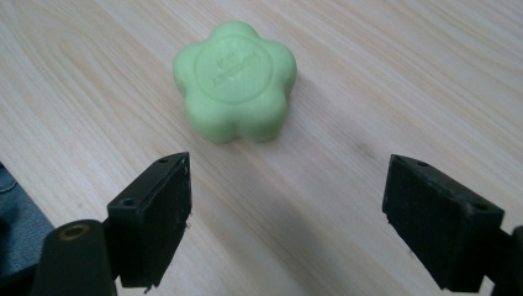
Width of the green soap please.
[a] 17.8 centimetres [b] 10.4 centimetres [c] 6.1 centimetres
c
From this vantage point, how far off is the green soap?
[a] 13.2 centimetres [b] 45.1 centimetres [c] 29.9 centimetres [d] 19.8 centimetres
a
